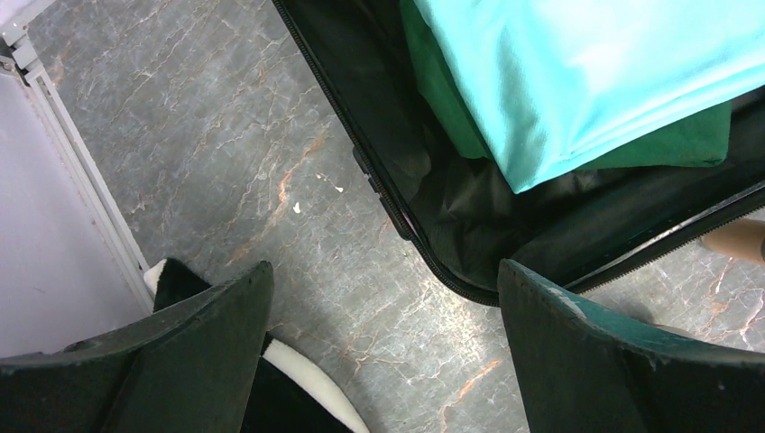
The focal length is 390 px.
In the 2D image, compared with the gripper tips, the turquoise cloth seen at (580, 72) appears higher.
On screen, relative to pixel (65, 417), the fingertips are higher.
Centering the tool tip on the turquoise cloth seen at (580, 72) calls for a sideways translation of 129 mm to the right.
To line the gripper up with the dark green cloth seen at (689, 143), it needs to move 190 mm to the right.
